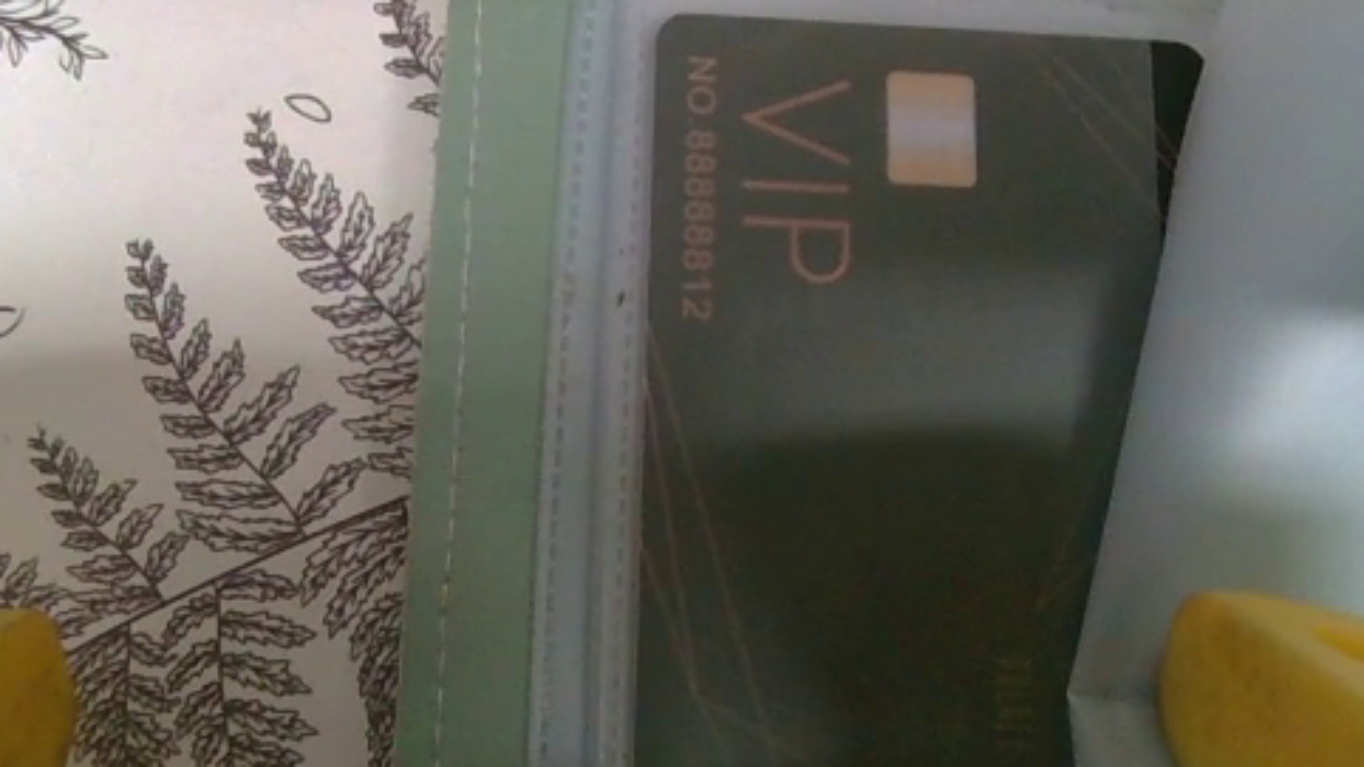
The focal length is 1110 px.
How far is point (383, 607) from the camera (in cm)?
10.5
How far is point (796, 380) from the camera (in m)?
0.099
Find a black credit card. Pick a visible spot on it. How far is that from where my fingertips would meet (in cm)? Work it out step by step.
Where the fingertips would meet: pixel (613, 654), depth ≈ 9.4 cm
Black credit card: pixel (906, 219), depth ≈ 10.2 cm
Forward = object depth − fingertip depth = 10.2 − 9.4 = 0.8 cm
Right of the fingertips ≈ 2.7 cm
Down from the fingertips ≈ -3.7 cm
Straight-line distance = √(forward² + right² + down²) = √(0.8² + 2.7² + (-3.7)²) = 4.6 cm
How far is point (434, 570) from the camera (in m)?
0.099
